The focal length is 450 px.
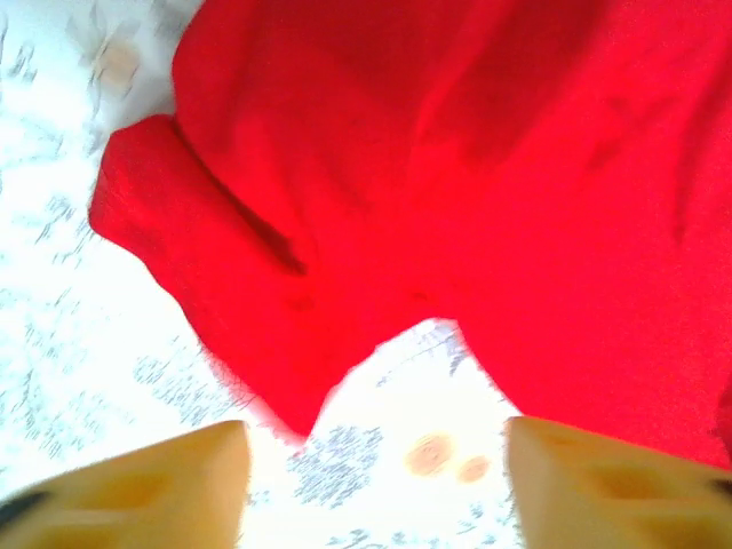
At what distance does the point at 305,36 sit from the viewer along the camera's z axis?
16.1 cm

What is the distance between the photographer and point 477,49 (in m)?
0.183

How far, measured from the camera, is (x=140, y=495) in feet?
0.236

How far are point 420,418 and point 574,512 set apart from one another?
198 millimetres

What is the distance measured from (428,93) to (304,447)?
185mm

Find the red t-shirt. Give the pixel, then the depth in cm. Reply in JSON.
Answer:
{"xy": [458, 172], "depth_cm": 19.8}

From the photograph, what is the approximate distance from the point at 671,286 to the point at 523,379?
0.108 metres

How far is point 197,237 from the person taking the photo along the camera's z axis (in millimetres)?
169

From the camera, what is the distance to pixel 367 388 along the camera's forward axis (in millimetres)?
236

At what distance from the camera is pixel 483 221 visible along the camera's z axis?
0.214 metres

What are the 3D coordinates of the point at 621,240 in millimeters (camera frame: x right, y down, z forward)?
(141, -19, 248)

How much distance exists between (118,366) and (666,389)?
12.96 inches

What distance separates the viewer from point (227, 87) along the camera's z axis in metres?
0.158

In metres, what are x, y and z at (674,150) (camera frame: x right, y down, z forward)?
(0.164, -0.067, 0.237)

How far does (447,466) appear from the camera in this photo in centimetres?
28.1

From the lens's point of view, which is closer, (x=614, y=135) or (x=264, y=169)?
(x=264, y=169)

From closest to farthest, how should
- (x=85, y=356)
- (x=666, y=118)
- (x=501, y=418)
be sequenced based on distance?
1. (x=85, y=356)
2. (x=666, y=118)
3. (x=501, y=418)

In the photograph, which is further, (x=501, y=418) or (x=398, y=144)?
(x=501, y=418)
